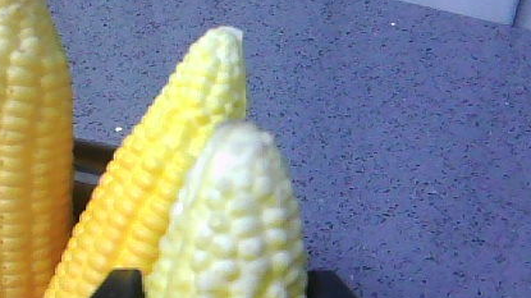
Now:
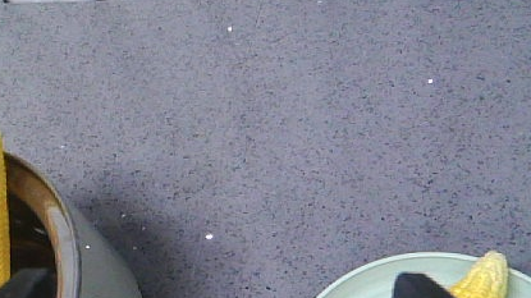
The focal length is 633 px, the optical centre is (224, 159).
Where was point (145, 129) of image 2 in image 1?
[382, 198]
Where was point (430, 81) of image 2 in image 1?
out of view
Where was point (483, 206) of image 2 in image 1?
out of view
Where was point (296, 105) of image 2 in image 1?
out of view
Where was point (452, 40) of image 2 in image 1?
out of view
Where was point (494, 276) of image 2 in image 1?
out of view
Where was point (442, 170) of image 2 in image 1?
out of view
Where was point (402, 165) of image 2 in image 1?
out of view
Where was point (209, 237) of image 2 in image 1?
out of view
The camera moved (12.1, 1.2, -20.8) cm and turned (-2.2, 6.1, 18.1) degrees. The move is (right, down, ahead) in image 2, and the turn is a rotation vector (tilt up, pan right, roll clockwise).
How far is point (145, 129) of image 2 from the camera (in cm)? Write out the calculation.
In image 1: (382, 198)
Lens distortion: small
With the camera's turn undone = (382, 198) rotated by (2.2, -6.1, -18.1) degrees = (313, 134)
Disparity in x = 313 − 145 = 168 px
Pixels from centre = 313 − 224 = 89 px
Depth = (focal length × move right − pixels from centre × move ahead) / disparity = (633 × 12.1 − 89 × (-20.8)) / 168 = (7659.3 − (-1851.2)) / 168 = 9510.5 / 168 = 56.6 cm
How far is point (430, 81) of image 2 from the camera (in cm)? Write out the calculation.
In image 1: out of view, so can't triangulate
Estimated depth ≈ 52.8 cm
